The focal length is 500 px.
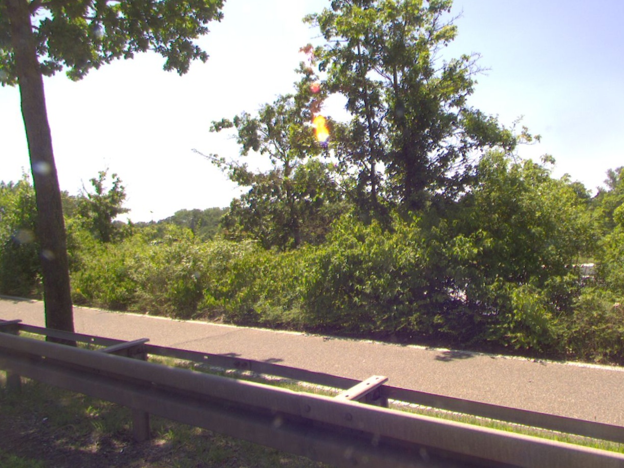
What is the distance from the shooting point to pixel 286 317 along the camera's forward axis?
755 cm

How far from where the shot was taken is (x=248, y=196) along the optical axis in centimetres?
1587

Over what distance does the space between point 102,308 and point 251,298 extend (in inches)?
157

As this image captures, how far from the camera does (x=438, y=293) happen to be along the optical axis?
628 cm

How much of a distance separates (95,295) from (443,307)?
25.3 feet

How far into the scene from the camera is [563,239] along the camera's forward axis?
6242 mm

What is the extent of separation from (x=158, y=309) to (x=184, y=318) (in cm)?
89

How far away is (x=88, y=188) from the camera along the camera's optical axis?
20.7 metres

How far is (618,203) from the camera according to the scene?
617cm

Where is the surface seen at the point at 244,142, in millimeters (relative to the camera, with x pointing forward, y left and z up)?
(15382, 1985, 2637)

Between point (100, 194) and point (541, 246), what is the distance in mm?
18545

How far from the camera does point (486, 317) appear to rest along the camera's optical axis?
587cm

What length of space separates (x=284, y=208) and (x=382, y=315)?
10842mm

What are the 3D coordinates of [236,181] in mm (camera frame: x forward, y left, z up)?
(17682, 2563, 1767)

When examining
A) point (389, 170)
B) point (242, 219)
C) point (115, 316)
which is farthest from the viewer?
point (242, 219)

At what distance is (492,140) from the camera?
843cm

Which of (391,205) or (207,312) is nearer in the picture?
(207,312)

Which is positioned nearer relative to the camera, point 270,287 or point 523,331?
point 523,331

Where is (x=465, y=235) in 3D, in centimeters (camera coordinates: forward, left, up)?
(651, -204, -2)

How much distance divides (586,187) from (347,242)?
11.8 ft

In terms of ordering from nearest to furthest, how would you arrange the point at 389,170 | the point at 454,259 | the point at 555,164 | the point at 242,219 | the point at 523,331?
1. the point at 523,331
2. the point at 454,259
3. the point at 555,164
4. the point at 389,170
5. the point at 242,219

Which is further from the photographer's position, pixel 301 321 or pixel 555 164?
pixel 555 164

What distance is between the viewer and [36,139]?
5.60 m
